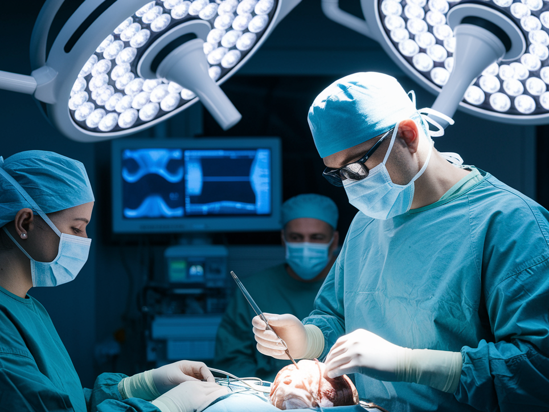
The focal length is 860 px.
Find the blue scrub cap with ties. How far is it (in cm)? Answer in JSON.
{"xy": [363, 111], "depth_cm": 143.2}
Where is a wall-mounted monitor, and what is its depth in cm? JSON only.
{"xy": [196, 185], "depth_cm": 278.6}
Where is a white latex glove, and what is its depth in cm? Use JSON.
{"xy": [393, 361], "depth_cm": 136.8}
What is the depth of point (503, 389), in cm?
131.9
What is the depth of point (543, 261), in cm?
135.7
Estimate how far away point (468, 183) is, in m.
1.516
